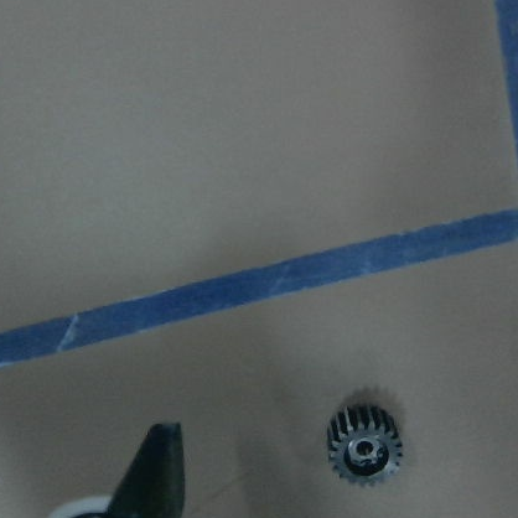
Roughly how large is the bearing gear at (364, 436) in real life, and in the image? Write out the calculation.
Actual span: about 2.4 cm
Endpoints: (363, 405), (367, 483)
Apparent span = sqrt((367 - 363)^2 + (483 - 405)^2) = 78 px
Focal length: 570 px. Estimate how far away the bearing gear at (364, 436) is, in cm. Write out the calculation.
Depth = focal length * actual span / apparent span = 570 * 2.4 / 78 = 17.5 cm
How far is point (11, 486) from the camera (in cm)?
17.6
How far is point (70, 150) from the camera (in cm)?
15.6
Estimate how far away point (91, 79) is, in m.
0.152
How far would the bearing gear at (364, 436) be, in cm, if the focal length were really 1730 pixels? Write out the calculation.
Depth = focal length * actual span / apparent span = 1730 * 2.4 / 78 = 53.2 cm
